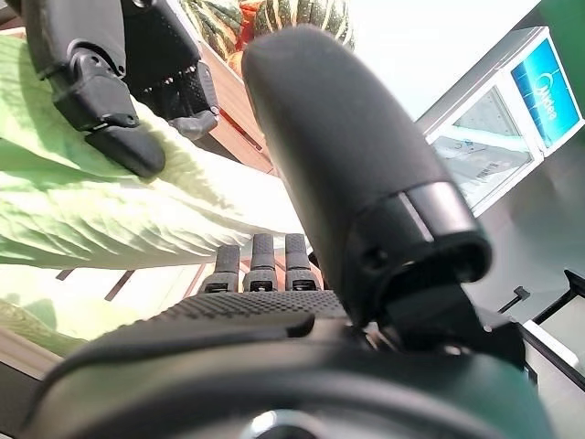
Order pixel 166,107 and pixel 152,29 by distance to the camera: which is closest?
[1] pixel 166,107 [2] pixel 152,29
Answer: 2
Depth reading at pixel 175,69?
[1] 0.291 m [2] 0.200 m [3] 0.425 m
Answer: 2
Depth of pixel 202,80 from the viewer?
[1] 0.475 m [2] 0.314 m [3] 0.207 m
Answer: 3
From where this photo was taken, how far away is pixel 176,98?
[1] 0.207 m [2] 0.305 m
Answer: 1
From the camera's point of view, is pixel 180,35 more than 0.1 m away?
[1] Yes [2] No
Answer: 1
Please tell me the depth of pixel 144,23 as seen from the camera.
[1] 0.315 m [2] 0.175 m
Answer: 2
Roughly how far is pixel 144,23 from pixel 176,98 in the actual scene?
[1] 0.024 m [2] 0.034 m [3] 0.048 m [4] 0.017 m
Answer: 3
